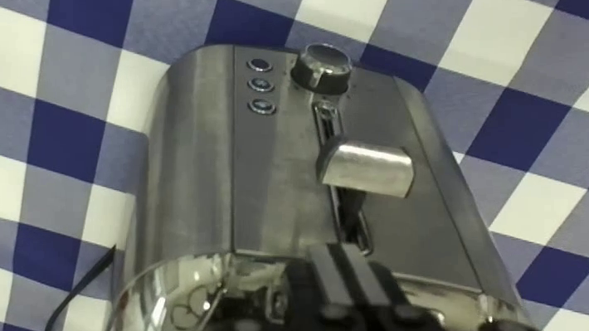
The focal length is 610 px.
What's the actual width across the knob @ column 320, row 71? Roughly 2.6 cm.
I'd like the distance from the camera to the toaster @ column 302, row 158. Roughly 23.6 cm.
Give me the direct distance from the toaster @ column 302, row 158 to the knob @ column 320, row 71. Roughly 5.7 cm.
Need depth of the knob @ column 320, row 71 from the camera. Roughly 27.2 cm.
